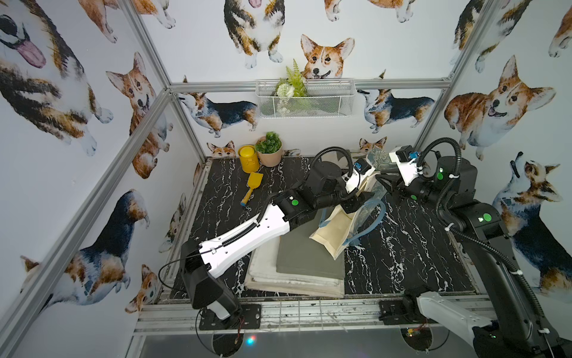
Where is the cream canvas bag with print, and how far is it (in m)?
(307, 289), 0.790 m
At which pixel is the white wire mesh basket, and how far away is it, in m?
(327, 98), 0.860 m
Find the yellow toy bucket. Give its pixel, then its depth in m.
(250, 164), 1.111 m
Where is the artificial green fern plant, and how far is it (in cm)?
(291, 91), 83.1 cm
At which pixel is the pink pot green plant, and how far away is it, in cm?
(269, 147), 108.8 cm
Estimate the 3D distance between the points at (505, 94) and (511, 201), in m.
0.353
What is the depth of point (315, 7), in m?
0.759
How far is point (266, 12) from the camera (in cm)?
76.4
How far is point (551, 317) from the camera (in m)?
0.376
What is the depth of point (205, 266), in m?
0.409
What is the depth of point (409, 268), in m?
0.861
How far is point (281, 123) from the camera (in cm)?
112.1
